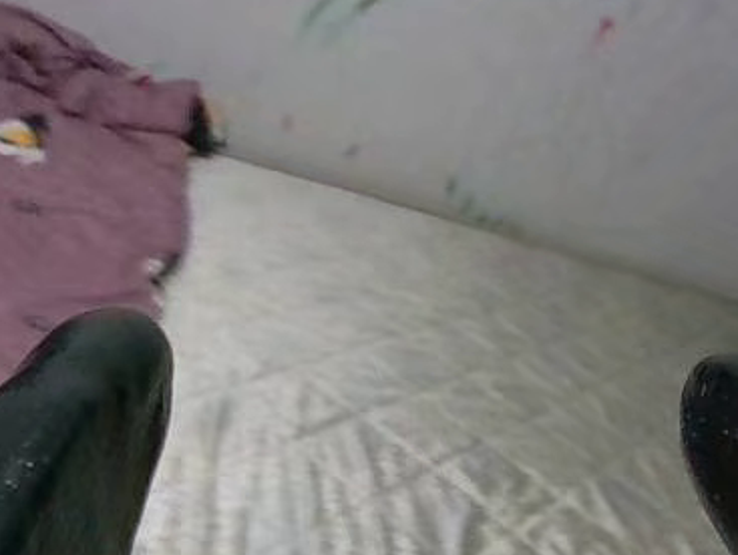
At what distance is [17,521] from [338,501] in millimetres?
652

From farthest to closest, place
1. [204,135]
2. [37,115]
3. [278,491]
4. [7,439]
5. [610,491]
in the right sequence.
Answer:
[204,135], [37,115], [610,491], [278,491], [7,439]

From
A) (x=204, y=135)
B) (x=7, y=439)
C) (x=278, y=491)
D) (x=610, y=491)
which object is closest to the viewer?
(x=7, y=439)

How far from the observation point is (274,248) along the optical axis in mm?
1105

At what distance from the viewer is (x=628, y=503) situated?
825 millimetres

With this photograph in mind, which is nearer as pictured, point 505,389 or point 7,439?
point 7,439

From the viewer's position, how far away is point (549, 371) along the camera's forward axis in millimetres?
1041

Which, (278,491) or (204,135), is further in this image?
(204,135)

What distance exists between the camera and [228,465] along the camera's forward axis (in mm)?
687

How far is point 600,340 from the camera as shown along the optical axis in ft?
3.89

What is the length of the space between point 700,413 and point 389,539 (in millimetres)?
602

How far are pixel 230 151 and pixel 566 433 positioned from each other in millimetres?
766

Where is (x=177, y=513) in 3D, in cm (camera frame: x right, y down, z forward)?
(-14.5, 18.0, 61.9)

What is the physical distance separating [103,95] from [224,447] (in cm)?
71.3

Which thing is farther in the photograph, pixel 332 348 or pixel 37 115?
pixel 37 115

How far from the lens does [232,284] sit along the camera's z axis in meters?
0.98

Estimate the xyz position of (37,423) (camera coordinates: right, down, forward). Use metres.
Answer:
(-0.029, 0.013, 0.071)

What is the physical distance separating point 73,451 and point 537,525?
73.0cm

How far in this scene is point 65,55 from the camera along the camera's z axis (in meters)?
1.24

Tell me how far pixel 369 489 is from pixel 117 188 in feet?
1.75

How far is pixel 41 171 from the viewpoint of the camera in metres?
1.00

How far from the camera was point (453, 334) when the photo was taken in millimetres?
1044

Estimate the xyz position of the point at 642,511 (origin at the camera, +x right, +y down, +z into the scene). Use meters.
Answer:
(0.278, 0.238, 0.818)
